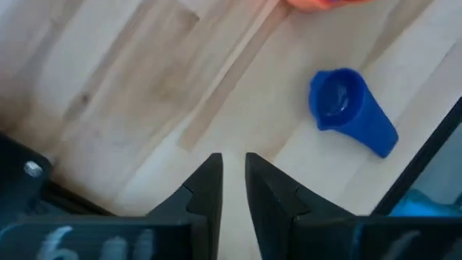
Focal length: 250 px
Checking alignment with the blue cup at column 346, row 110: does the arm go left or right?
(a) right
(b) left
a
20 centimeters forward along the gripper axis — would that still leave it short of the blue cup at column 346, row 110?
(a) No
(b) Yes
a
